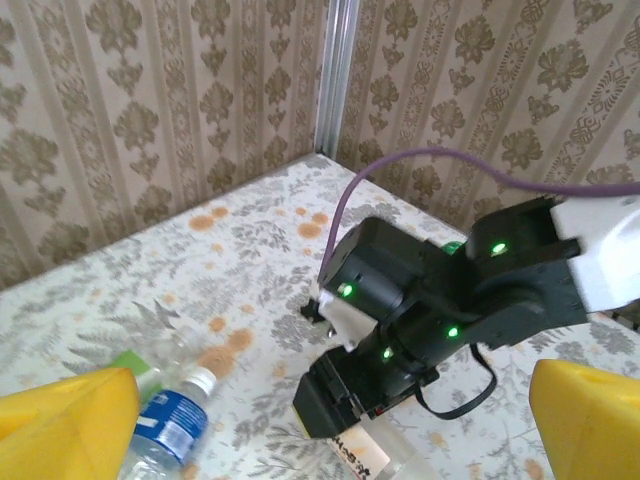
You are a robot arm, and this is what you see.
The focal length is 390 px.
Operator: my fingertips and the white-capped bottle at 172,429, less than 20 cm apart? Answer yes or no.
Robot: no
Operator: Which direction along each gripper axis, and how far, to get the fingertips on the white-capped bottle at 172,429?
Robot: left by 13.8 cm, down by 23.1 cm, forward by 16.7 cm
